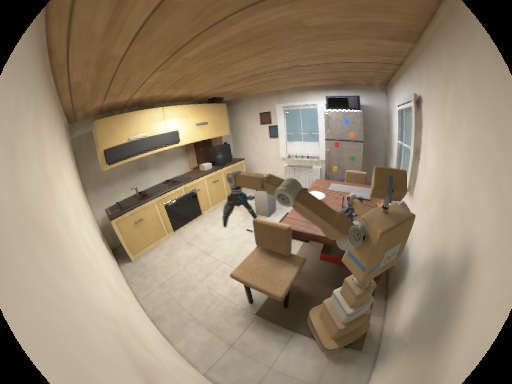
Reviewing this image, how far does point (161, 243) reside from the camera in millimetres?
2812

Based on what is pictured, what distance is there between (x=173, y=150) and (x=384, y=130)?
4.953 metres

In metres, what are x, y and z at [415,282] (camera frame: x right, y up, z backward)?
(1.309, -0.743, -0.801)

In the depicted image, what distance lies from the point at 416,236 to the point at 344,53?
7.143 feet

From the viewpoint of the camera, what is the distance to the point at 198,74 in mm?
1954

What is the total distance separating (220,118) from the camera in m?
3.874

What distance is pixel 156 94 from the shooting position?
7.659 ft

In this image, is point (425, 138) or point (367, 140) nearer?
point (425, 138)

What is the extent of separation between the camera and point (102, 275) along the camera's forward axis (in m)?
0.783

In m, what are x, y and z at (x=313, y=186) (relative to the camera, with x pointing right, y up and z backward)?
(0.936, 0.090, -2.653)

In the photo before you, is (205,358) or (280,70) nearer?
(205,358)

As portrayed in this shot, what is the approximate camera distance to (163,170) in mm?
3556

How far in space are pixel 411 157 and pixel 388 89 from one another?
2.290 metres

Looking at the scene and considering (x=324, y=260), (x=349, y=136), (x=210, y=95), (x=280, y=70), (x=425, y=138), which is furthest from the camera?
(x=210, y=95)

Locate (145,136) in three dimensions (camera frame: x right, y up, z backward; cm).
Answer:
(-194.1, 97.5, -243.0)

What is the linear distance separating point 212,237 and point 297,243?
4.900 ft

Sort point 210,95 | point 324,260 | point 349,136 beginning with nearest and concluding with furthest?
1. point 324,260
2. point 349,136
3. point 210,95

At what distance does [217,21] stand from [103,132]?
2.360 meters

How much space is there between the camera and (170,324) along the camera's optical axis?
134.3 cm

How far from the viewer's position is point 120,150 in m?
2.086

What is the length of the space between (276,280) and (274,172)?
12.612 feet

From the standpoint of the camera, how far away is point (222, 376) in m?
0.839

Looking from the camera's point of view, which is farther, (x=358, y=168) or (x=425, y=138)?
(x=358, y=168)
